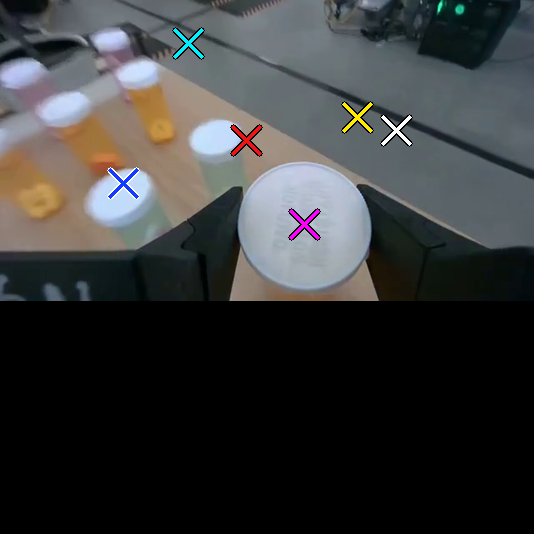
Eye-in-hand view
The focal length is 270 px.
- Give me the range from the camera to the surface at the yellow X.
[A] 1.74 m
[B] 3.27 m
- [A] 1.74 m
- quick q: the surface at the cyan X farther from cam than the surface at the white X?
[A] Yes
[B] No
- [A] Yes
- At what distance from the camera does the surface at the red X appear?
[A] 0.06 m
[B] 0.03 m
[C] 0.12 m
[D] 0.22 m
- [D] 0.22 m
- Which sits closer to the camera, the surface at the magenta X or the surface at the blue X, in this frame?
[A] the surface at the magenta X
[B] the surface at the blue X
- [A] the surface at the magenta X
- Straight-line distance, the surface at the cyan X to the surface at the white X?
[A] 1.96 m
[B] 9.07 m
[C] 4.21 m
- [A] 1.96 m
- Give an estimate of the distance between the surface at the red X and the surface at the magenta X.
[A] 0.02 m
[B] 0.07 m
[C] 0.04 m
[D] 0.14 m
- [D] 0.14 m
